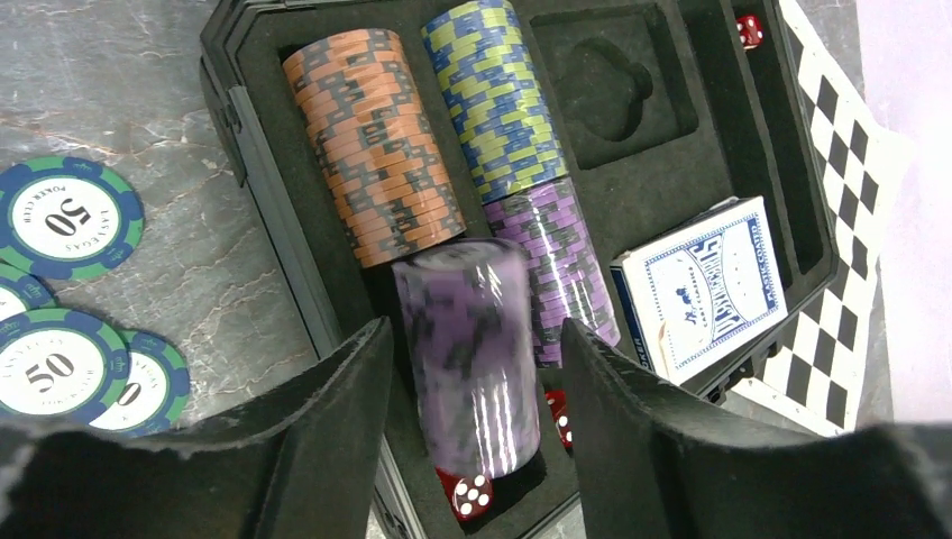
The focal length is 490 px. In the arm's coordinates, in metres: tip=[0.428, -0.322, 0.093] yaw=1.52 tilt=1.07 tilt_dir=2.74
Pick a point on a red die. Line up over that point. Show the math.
Red die: pixel (748, 25)
Where the gripper would land: (477, 331)
Gap right in the image: about 0.212 m
Gap up in the image: about 0.182 m
Image right, in the arm's axes = (cos(yaw), sin(yaw)) = (cos(1.52), sin(1.52)) = (0.051, 0.999)
Image up, in the arm's axes = (-sin(yaw), cos(yaw)) = (-0.999, 0.051)
Move = gap right * image right + gap up * image up = 0.212 * (0.051, 0.999) + 0.182 * (-0.999, 0.051) = (-0.171, 0.221) m
Goal = tip + move = (0.428, -0.322) + (-0.171, 0.221) = (0.257, -0.101) m
Length of the move = sqrt((-0.171)^2 + 0.221^2) = 0.279 m
Already lined up (within 0.02 m)? 0.279 >= 0.02, so no
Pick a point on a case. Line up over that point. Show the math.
Case: pixel (683, 146)
Where the gripper would land: (477, 331)
Gap right in the image: about 0.133 m
Gap up in the image: about 0.089 m
Image right, in the arm's axes = (cos(yaw), sin(yaw)) = (cos(1.52), sin(1.52)) = (0.051, 0.999)
Image up, in the arm's axes = (-sin(yaw), cos(yaw)) = (-0.999, 0.051)
Move = gap right * image right + gap up * image up = 0.133 * (0.051, 0.999) + 0.089 * (-0.999, 0.051) = (-0.082, 0.137) m
Goal = tip + move = (0.428, -0.322) + (-0.082, 0.137) = (0.346, -0.185) m
Length of the move = sqrt((-0.082)^2 + 0.137^2) = 0.160 m
Already lined up (within 0.02 m)? 0.160 >= 0.02, so no
